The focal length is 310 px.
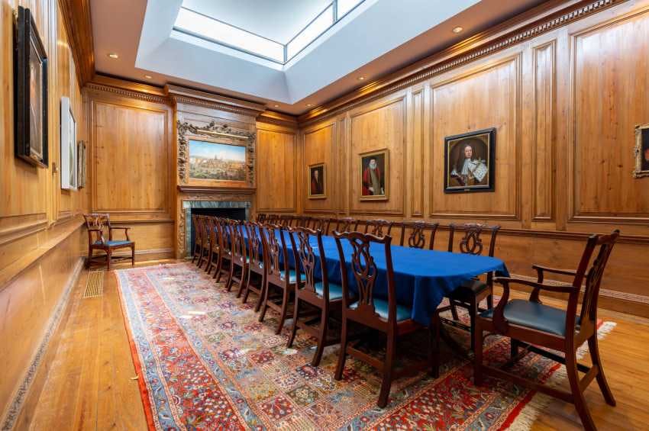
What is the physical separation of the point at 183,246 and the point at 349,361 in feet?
17.3

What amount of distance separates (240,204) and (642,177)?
6718mm

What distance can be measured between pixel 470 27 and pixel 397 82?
62.3 inches

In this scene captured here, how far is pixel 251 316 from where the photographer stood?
3.21m

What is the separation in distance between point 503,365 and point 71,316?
393 cm

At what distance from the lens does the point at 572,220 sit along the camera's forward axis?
3.65 m

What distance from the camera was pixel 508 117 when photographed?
425 cm

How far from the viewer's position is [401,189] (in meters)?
5.68

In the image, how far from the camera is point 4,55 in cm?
140

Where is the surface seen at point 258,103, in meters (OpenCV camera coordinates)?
(-1.57, -2.67, 7.42)

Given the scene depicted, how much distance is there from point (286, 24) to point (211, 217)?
3.88 m

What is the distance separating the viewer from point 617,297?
132 inches

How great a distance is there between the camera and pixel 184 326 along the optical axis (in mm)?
2963

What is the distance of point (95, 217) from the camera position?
552 centimetres

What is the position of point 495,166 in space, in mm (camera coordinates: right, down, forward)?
(2390, -685, 4375)

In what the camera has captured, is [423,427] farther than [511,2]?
No

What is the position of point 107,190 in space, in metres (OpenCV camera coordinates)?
(-4.23, -0.49, 6.08)

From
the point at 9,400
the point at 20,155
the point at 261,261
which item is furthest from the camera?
the point at 261,261

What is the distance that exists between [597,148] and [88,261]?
743 centimetres

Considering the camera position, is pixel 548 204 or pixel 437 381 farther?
pixel 548 204

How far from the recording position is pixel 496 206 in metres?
4.35

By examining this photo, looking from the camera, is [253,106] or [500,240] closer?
[500,240]

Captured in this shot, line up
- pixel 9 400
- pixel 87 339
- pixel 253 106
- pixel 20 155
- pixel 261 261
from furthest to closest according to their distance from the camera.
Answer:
pixel 253 106 → pixel 261 261 → pixel 87 339 → pixel 20 155 → pixel 9 400
